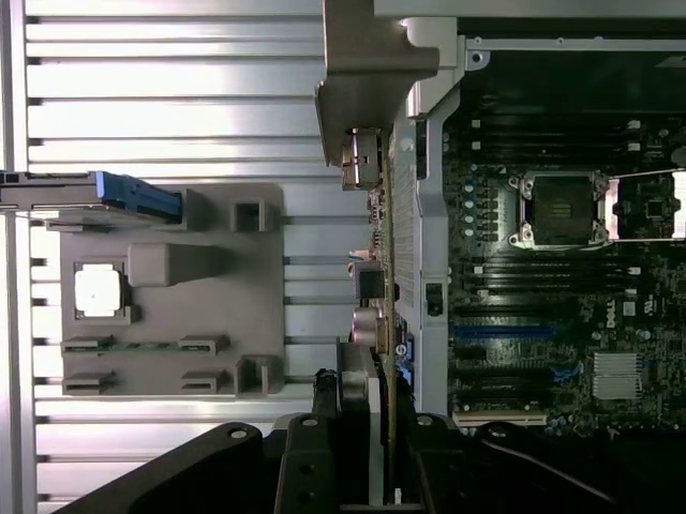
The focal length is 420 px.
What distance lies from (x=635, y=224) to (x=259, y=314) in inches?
14.68

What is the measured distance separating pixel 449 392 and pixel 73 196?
1.145ft

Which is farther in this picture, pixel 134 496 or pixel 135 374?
pixel 135 374

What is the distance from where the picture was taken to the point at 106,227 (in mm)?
403

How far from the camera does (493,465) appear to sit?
97 mm

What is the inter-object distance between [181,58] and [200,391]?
12.81 inches

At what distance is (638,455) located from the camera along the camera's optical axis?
0.363 meters

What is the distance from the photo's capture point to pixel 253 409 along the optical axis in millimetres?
421

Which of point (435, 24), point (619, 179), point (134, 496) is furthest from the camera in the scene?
point (619, 179)

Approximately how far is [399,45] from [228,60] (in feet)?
1.234

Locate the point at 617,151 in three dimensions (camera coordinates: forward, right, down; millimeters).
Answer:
(395, 261, -105)

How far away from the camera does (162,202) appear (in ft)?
1.116

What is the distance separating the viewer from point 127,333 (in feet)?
1.353

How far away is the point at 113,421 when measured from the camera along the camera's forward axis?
42.3 cm

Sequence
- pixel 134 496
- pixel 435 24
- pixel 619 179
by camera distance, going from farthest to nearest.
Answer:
pixel 619 179 → pixel 435 24 → pixel 134 496

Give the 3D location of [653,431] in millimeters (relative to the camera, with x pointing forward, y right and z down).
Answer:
(406, 303, 165)

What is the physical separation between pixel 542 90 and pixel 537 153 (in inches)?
3.02

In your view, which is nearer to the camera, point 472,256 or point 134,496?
point 134,496

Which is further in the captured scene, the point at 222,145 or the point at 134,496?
the point at 222,145

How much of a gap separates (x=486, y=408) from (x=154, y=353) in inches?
12.83

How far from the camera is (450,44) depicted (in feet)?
0.814

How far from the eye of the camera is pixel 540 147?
397mm

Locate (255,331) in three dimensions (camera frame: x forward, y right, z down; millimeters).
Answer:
(416, -85, 68)
